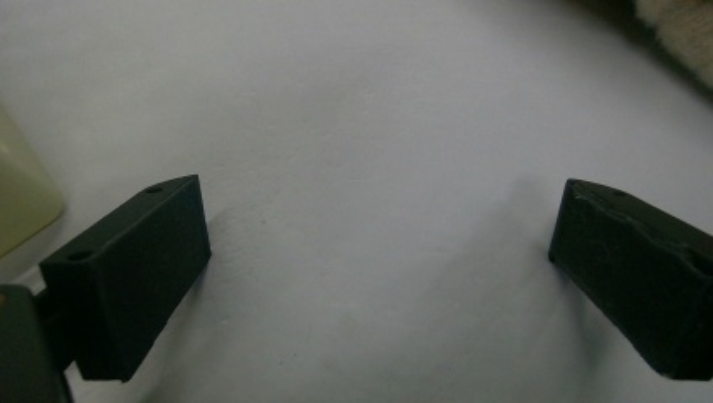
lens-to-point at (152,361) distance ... 0.086 m.
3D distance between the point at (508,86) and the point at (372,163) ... 0.056 m.
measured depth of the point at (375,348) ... 0.088 m.
